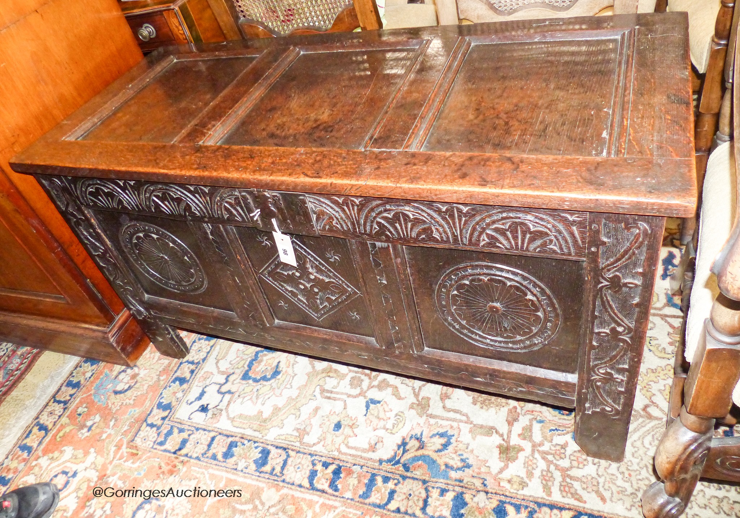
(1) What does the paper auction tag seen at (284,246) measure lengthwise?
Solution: Around 0.09 m long.
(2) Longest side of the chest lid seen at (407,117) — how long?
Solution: Best guess, 1.21 m.
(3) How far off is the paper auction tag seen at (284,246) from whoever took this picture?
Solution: It's 1.38 m away.
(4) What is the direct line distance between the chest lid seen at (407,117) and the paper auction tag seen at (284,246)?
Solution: Best guess: 0.33 m.
